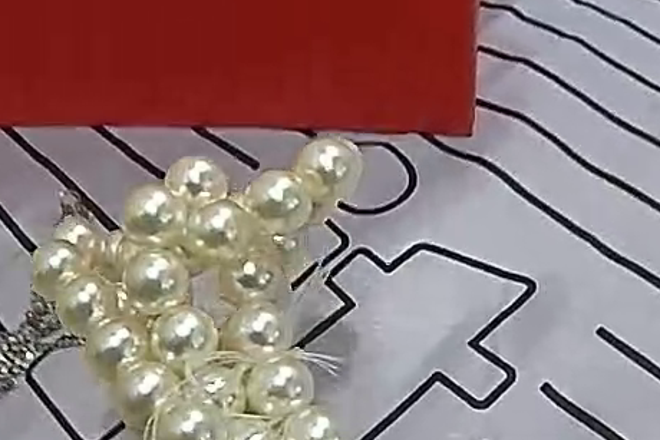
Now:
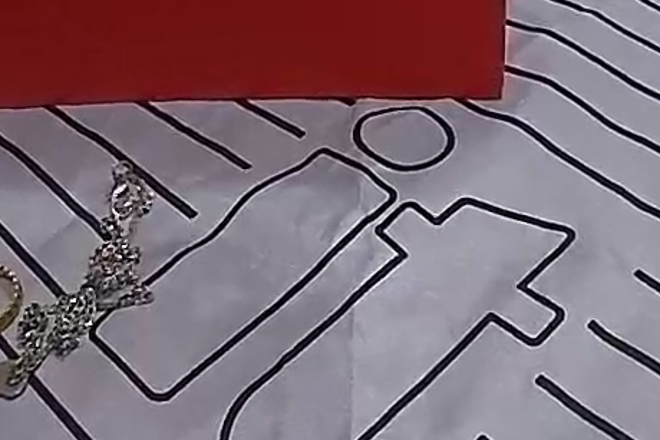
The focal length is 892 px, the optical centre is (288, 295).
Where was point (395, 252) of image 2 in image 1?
[342, 302]
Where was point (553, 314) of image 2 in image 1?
[503, 375]
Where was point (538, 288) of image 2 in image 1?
[491, 346]
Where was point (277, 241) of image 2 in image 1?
hidden
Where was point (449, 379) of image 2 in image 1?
out of view
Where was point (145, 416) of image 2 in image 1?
out of view
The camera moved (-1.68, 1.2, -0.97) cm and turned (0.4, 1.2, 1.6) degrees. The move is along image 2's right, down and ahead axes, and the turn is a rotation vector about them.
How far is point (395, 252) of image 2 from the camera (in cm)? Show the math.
In image 1: (342, 302)
Lens distortion: small
Without the rotation = (342, 302) rotated by (-0.4, -1.2, -1.6) degrees = (324, 307)
Parallax in x = 324 - 395 = -71 px
Pixels from centre = 324 - 288 = 36 px
Depth = (focal length * move right - pixels from centre * move ahead) / parallax = (892 * (-1.68) - 36 * (-0.97)) / (-71) = (-1498.56 - (-34.92)) / (-71) = -1463.64 / (-71) = 20.6 cm
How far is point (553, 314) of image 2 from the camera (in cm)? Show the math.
In image 1: (503, 375)
Lens distortion: too large to triangulate
Estimated depth: about 18.8 cm
